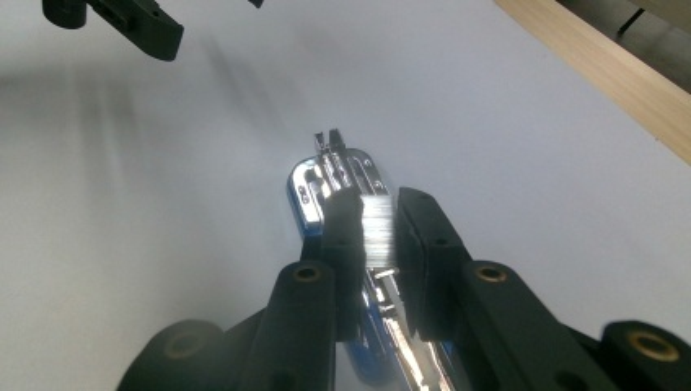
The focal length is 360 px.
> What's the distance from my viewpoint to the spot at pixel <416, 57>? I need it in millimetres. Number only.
310
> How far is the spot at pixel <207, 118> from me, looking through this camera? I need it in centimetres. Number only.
26.9
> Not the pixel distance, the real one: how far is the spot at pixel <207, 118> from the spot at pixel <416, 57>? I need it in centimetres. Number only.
18.3
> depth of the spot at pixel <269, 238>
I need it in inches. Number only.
8.3
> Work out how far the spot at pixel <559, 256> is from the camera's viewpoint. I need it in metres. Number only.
0.203
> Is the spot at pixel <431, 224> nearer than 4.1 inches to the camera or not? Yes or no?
yes
